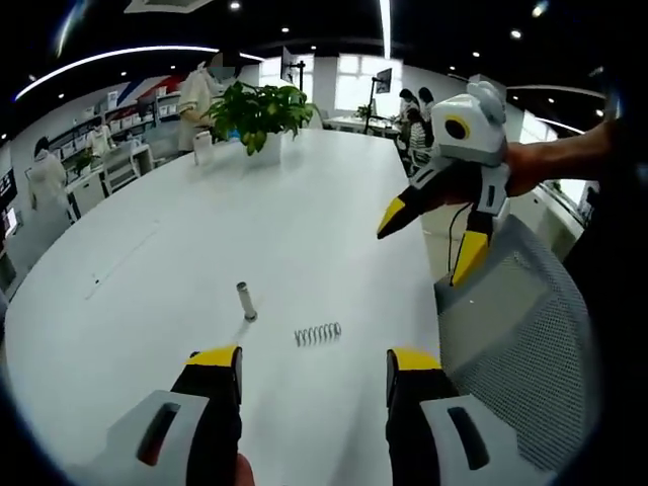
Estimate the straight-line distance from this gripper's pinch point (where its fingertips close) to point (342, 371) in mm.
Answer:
111

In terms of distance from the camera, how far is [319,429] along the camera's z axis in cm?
15.0

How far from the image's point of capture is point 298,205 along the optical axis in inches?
18.94

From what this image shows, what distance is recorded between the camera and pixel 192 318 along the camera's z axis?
0.24 m

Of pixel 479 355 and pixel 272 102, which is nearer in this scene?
pixel 479 355

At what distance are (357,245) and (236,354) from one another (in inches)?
12.20

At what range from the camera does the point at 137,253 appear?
0.32 meters

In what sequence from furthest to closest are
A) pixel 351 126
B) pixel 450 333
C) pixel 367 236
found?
pixel 351 126 → pixel 367 236 → pixel 450 333

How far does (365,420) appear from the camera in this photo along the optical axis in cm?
15.7

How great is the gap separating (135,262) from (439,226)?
7.960ft

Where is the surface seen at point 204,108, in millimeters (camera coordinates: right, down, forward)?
(-770, -966, 1042)

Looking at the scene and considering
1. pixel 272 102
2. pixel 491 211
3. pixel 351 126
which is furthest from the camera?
pixel 351 126

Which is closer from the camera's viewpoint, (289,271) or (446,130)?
(446,130)

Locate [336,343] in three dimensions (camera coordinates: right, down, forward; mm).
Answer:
(20, 103, 228)

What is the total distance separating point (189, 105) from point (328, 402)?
5.240ft

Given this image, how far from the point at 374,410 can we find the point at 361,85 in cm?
575.8

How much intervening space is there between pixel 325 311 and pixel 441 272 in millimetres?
1557

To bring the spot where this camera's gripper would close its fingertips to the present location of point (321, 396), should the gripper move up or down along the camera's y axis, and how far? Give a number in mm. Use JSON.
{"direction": "down", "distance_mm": 84}

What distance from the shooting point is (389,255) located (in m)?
0.35

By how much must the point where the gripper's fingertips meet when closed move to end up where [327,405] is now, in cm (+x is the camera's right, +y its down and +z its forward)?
(0.5, 9.1, 5.5)

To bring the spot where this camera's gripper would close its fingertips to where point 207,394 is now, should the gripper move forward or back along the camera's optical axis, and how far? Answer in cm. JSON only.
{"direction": "back", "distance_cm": 6.1}

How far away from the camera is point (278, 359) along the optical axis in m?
0.21

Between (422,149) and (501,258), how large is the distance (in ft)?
8.85

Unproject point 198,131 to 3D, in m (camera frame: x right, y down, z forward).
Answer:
(-0.828, -0.840, 1.134)

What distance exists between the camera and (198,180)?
2.041 feet

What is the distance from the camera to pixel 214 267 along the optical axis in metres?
0.31

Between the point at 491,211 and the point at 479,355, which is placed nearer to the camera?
the point at 491,211
